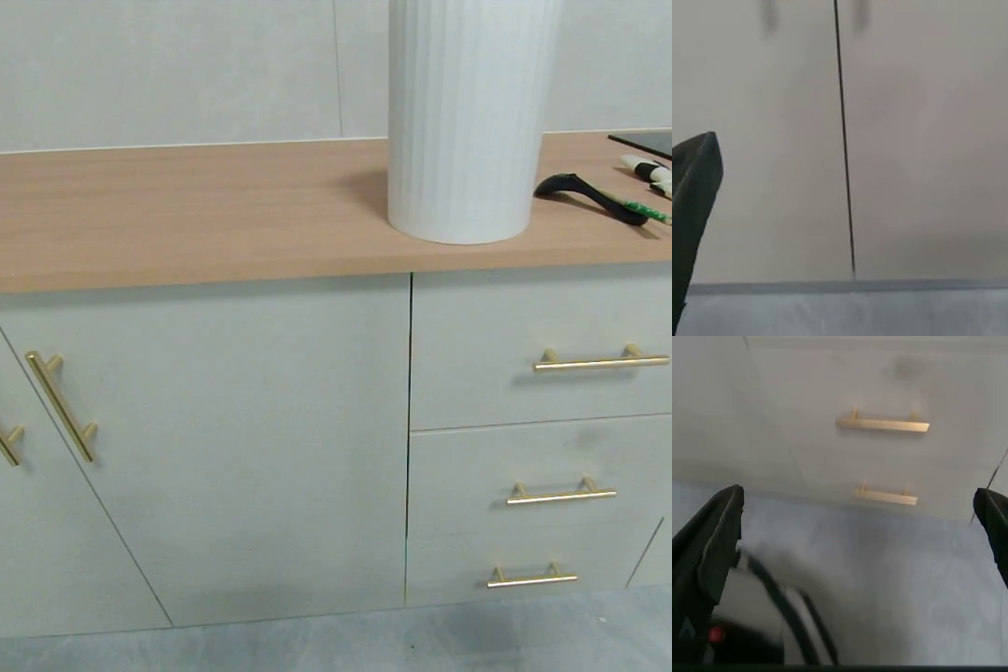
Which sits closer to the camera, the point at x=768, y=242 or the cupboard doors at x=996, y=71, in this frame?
That's the cupboard doors at x=996, y=71.
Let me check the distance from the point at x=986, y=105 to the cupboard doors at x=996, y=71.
roughly 3.7 cm
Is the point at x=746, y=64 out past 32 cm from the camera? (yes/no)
Yes.
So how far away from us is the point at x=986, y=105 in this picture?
Estimated at 46.2 cm.
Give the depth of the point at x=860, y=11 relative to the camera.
Its depth is about 40.1 cm.
